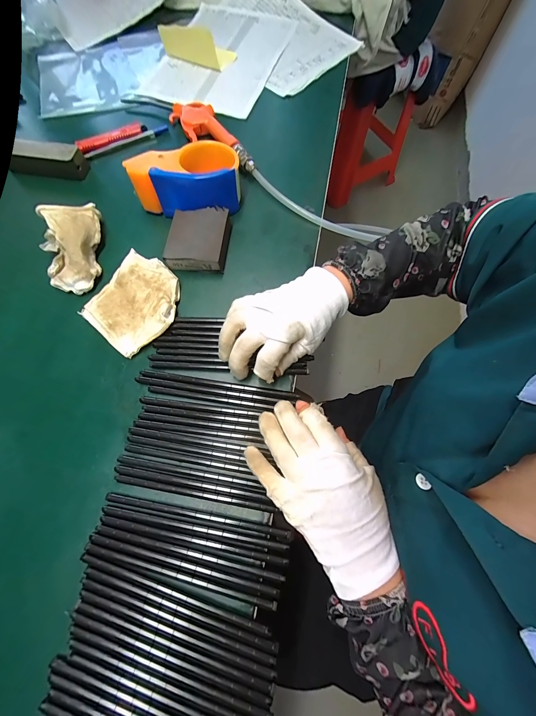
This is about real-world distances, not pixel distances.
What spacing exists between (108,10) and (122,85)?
0.208m

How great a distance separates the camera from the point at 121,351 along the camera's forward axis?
309 millimetres

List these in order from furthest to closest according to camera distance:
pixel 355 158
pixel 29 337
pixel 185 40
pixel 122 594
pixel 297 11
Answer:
pixel 355 158 → pixel 297 11 → pixel 185 40 → pixel 29 337 → pixel 122 594

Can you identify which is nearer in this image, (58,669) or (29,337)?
(58,669)

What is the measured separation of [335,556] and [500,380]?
17.5 centimetres

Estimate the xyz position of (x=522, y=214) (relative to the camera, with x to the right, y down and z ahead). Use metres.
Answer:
(0.211, -0.119, 0.228)

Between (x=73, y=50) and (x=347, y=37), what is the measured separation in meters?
0.531

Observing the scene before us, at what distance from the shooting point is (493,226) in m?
0.240

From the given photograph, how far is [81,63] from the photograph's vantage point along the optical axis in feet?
1.760

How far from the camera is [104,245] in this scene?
14.59 inches

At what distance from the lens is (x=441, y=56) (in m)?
1.348

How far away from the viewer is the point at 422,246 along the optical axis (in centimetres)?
27.7

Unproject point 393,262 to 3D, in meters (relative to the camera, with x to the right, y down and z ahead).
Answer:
(0.126, -0.096, 0.277)

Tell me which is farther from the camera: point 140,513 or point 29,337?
point 29,337

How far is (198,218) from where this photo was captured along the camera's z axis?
1.146 ft

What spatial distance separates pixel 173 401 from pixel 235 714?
0.248 meters

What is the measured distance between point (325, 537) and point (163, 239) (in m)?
0.388

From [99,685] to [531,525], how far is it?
32.6 centimetres

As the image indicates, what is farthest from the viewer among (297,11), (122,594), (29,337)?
(297,11)

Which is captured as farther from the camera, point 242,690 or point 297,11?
point 297,11

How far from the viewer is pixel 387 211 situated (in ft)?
4.620

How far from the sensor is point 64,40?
545 millimetres

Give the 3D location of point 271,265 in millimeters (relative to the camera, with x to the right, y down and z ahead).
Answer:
(4, -119, 354)
